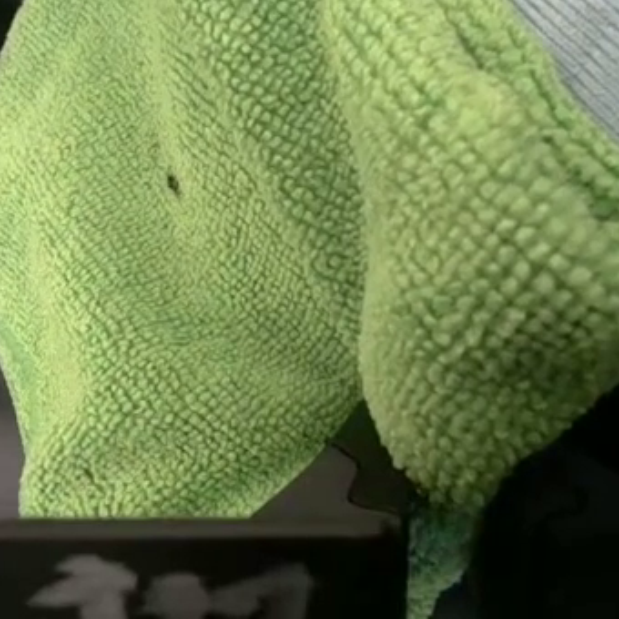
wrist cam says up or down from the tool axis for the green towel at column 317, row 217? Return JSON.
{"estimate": "up"}

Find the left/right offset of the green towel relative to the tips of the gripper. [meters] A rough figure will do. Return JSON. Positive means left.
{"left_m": 0.02}

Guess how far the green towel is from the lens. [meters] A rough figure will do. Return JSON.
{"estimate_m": 0.10}

